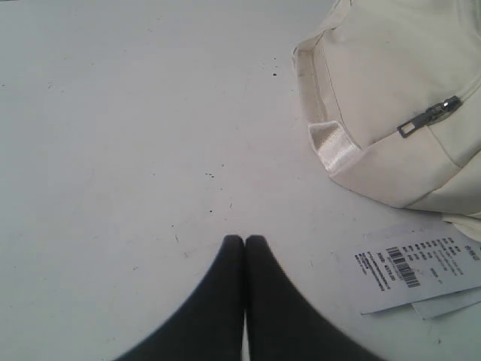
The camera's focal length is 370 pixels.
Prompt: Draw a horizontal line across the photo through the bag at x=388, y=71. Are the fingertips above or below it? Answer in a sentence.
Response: The fingertips appear below the bag at x=388, y=71 in the photo.

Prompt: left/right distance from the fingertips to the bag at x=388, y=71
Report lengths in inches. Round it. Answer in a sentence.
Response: The left-right offset of the bag at x=388, y=71 with respect to the end effector is 5 in right.

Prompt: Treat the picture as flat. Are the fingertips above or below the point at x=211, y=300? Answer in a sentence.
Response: The fingertips appear above the point at x=211, y=300 in the picture.

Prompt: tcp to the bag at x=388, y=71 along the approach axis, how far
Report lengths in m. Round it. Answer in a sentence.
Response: For the fingertips to be even with the bag at x=388, y=71, the arm must advance 0.20 m.

